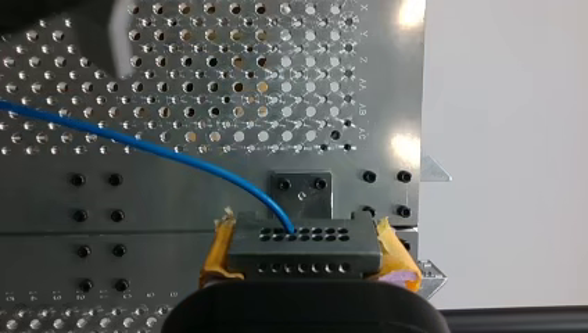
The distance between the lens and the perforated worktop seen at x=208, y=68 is 33.8 cm.
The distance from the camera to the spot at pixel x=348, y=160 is 35.1 cm.
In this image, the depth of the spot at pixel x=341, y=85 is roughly 34.3 cm.
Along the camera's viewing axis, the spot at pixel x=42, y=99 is 33.7 cm out.
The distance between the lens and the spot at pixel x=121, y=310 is 36.2 cm.
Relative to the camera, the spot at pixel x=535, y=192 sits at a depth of 38.6 cm.
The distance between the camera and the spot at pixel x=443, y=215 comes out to 38.3 cm.
